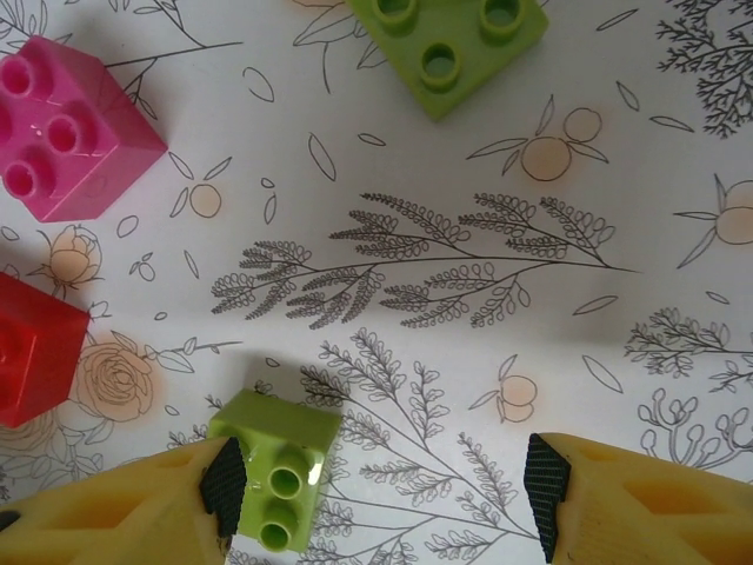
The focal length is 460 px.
### To move the red lego brick at (42, 330) to the centre of the picture, should it be slid right or left?
Right

### Suppose a pointer is wrongly resting on the longer green lego brick at (445, 46) instead of the red lego brick at (42, 330). To fix it, should it slide left or right in the picture?
Left

### If rows were numbered upward starting from the bottom edge, which of the longer green lego brick at (445, 46) or the red lego brick at (42, 330) would be in a lower-numbered row?
The red lego brick

